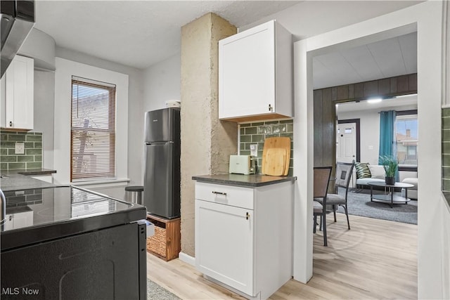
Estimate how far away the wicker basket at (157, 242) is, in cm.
272.5
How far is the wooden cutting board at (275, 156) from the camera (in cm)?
239.3
